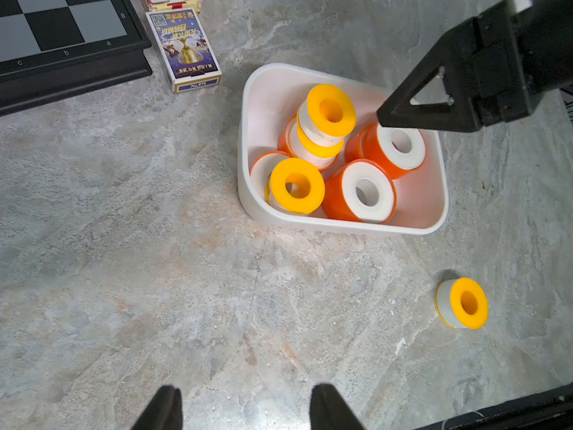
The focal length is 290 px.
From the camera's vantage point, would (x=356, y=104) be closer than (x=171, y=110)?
No

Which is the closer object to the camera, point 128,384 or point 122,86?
point 128,384

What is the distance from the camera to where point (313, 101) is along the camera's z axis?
0.32 m

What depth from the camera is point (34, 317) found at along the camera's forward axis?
0.23m

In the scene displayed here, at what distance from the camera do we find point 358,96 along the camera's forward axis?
378mm

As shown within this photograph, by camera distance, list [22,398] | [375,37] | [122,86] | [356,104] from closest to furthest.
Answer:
[22,398], [122,86], [356,104], [375,37]

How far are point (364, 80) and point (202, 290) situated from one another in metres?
0.37

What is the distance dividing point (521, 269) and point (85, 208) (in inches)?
22.58

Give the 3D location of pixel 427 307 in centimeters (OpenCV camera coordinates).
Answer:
(17.2, 10.9, 39.2)

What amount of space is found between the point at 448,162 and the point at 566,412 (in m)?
0.35

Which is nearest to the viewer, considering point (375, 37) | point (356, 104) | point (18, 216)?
point (18, 216)

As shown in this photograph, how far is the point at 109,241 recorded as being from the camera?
26.7cm

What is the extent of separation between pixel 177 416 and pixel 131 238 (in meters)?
0.23

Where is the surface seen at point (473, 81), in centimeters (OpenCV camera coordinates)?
(12.7, -8.6, 22.9)

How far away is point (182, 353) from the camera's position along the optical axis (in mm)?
270

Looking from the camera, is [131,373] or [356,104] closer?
[131,373]

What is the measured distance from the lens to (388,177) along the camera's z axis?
362 millimetres

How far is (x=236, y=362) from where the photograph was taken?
0.29 m

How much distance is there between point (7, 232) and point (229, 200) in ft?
0.69

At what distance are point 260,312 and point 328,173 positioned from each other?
0.593 feet

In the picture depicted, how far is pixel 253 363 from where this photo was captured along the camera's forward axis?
29.3 centimetres

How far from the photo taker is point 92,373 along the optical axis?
23.4 cm

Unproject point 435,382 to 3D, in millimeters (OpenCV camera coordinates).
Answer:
(171, 185, 366)
